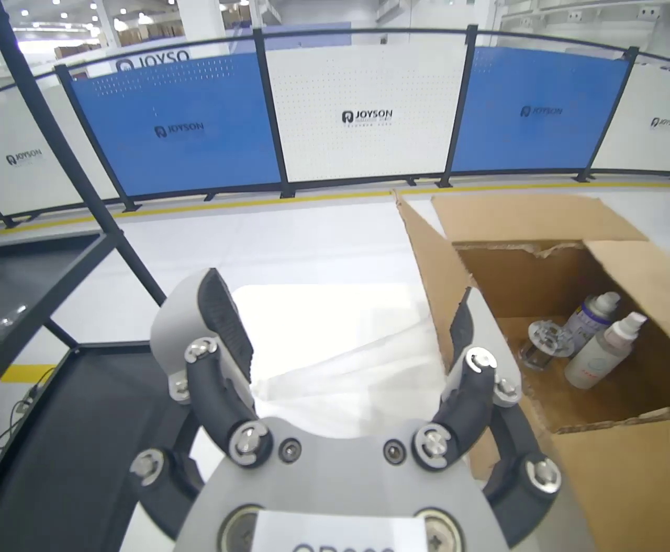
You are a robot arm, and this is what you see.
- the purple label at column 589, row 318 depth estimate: 312 mm.
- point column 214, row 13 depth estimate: 1589 mm.
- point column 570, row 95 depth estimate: 1814 mm.
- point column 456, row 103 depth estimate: 1907 mm.
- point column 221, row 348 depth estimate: 81 mm.
